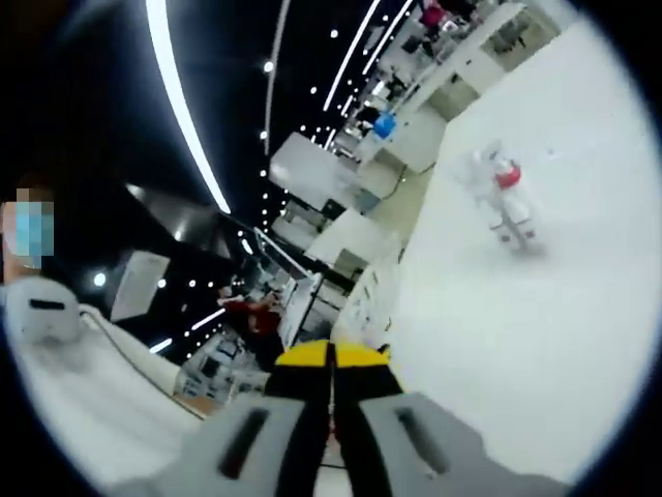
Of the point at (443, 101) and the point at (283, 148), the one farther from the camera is the point at (283, 148).
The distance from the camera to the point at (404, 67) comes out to 3.57 m.
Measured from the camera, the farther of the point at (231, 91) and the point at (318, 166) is the point at (318, 166).
